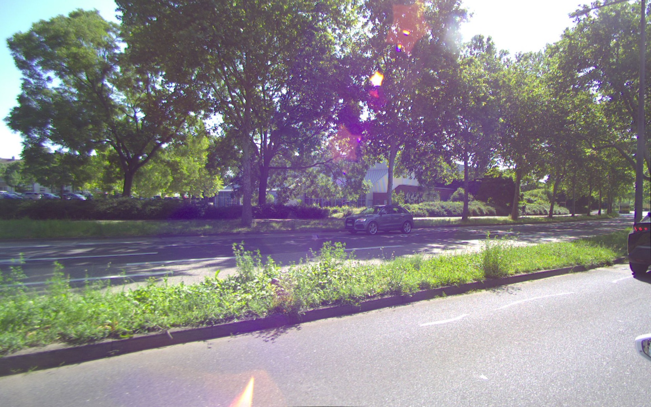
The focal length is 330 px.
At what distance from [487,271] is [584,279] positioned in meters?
2.17

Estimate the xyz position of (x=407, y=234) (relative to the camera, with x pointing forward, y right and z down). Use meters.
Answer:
(16.64, 3.94, 1.35)

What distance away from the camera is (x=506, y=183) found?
52.5 meters

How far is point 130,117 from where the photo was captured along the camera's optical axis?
28.9 meters

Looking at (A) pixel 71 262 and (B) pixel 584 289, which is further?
(A) pixel 71 262

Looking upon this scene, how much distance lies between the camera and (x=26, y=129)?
18688mm

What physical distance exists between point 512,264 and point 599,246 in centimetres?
551

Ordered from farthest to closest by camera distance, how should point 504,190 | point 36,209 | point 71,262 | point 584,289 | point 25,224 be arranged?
point 504,190, point 36,209, point 25,224, point 71,262, point 584,289

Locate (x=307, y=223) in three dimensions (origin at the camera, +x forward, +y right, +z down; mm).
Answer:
(21873, -1351, 1089)

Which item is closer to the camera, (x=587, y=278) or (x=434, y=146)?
(x=587, y=278)

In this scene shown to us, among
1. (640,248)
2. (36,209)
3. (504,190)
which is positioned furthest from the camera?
(504,190)

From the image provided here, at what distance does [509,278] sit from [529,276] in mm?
814

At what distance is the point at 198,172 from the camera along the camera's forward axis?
1736 inches

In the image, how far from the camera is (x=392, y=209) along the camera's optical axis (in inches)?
729

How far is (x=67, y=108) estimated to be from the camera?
817 inches

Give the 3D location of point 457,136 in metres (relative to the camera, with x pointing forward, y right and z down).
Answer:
(30.73, 11.93, -6.18)

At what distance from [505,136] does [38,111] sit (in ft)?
111

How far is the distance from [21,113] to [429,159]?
30.0 metres

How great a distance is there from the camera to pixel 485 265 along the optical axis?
7219 mm

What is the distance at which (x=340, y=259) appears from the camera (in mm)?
6585

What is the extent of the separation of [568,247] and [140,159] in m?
30.3

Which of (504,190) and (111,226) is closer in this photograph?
(111,226)

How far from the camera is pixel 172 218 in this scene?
20.2 metres
